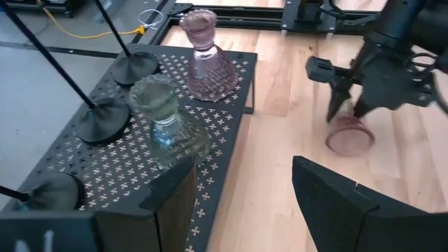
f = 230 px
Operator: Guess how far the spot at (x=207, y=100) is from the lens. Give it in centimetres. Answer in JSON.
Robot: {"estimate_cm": 28.0}
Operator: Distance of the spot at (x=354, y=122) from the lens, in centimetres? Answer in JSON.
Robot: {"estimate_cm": 34.7}
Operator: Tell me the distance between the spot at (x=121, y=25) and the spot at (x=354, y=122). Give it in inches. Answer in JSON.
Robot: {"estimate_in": 96.2}
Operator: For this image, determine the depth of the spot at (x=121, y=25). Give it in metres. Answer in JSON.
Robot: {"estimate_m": 2.213}
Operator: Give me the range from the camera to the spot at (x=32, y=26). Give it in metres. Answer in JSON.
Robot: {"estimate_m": 2.338}
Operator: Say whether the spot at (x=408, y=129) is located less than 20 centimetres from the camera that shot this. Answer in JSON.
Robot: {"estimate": false}
